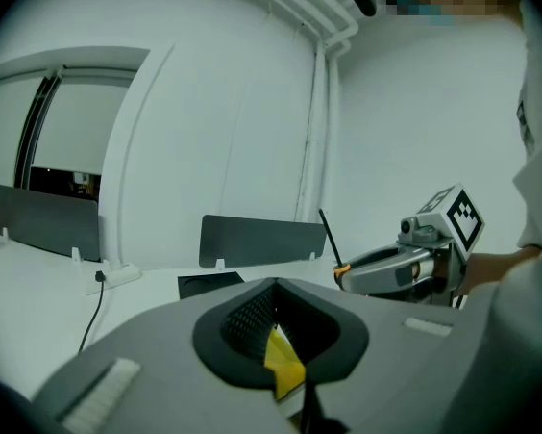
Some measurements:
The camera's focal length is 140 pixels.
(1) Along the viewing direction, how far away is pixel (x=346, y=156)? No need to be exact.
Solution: 1.00 metres
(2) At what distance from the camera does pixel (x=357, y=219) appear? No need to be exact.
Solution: 0.94 metres
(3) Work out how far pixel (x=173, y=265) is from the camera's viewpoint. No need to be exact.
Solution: 0.61 metres
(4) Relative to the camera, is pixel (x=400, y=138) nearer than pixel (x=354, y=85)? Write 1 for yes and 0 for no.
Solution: 1
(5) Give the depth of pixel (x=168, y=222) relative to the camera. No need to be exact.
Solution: 0.58 metres
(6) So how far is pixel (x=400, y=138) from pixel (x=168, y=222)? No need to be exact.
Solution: 1.48 metres
